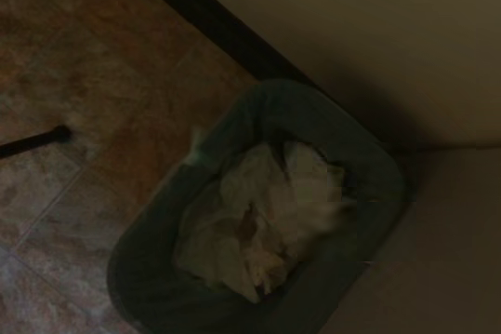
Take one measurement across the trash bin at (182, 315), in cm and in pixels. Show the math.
True size ≈ 27.3 cm
Edges: (177, 169), (340, 300)
Size in the image = √((340 − 177)² + (300 − 169)²) = 209 px
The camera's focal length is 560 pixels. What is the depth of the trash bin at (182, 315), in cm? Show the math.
Depth = focal length × true size ÷ size in the image = 560 × 27.3 ÷ 209 = 73.1 cm
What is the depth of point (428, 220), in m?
0.66
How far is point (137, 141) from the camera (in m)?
1.12
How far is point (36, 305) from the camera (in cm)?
108.3
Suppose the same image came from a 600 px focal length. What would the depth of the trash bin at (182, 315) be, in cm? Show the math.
Depth = focal length × true size ÷ size in the image = 600 × 27.3 ÷ 209 = 78.4 cm
